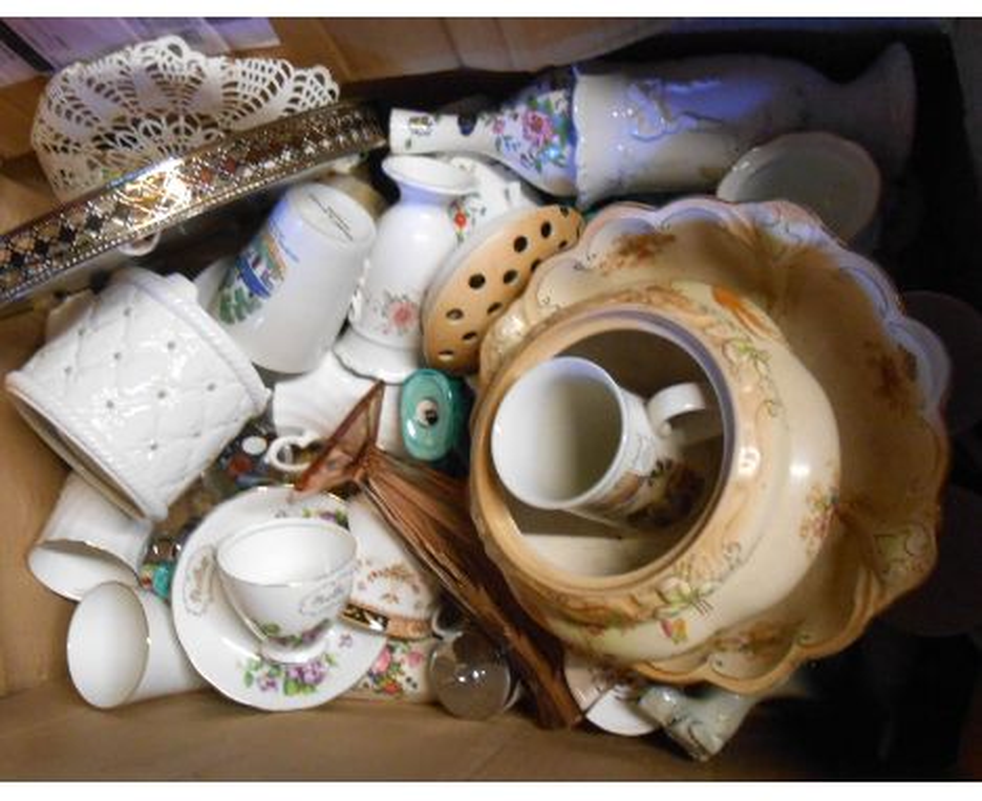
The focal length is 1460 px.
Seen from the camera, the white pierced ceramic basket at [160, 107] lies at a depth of 83.0 cm.
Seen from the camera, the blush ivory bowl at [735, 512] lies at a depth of 73.8 cm.
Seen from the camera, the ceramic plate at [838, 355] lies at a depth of 79.8 cm.
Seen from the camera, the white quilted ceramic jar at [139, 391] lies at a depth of 85.2 cm.
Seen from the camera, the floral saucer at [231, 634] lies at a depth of 94.5 cm.
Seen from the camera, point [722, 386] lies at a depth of 75.2 cm.
